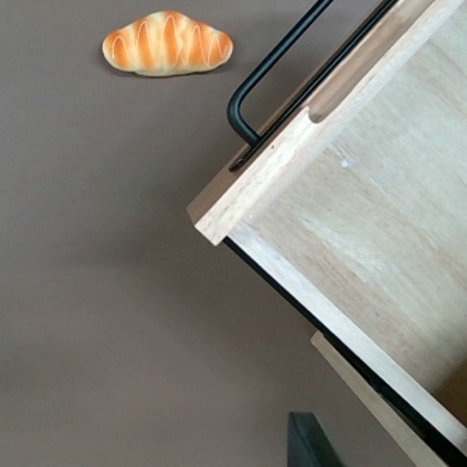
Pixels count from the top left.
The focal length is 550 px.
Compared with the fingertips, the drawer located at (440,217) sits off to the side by 0.218 m to the right.
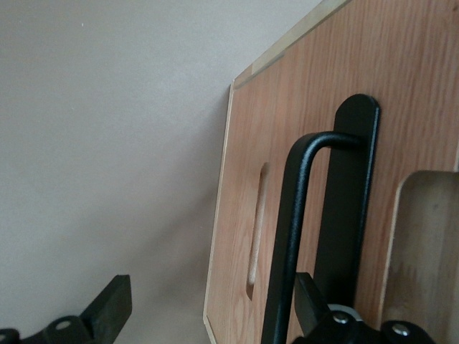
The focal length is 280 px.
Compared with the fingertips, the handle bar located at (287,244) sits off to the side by 0.038 m to the right.
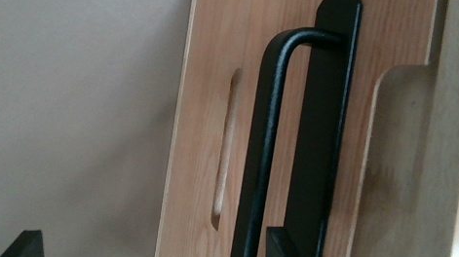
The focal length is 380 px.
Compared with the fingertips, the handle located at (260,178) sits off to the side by 0.048 m to the right.
